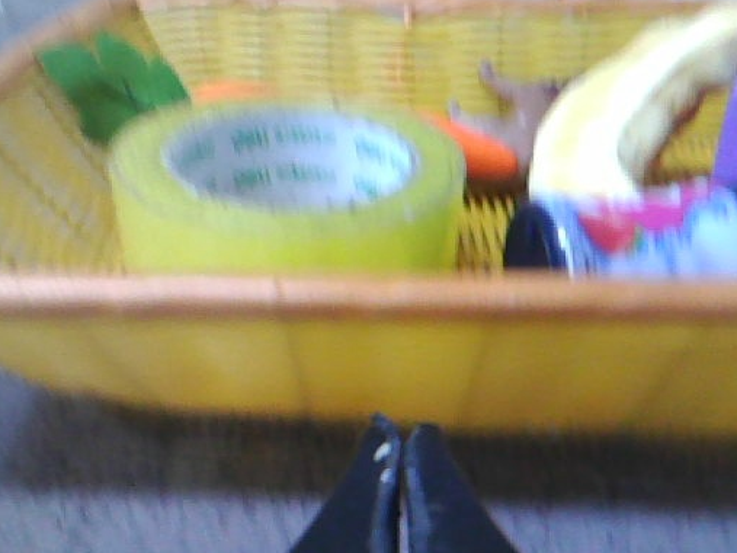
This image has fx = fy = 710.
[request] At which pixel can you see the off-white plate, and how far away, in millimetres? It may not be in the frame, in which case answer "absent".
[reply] absent
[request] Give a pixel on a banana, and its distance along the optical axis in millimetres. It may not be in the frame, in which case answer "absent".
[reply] x=625, y=101, 294 mm
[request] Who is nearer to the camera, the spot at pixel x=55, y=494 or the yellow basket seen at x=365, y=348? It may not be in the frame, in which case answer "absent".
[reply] yellow basket seen at x=365, y=348
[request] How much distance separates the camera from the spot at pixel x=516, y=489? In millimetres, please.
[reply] 197
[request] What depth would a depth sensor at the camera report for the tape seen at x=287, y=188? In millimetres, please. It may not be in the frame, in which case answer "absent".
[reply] 276
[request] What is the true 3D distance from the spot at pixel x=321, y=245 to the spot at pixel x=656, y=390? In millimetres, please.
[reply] 94
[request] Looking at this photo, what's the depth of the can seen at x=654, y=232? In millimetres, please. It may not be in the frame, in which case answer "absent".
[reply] 209
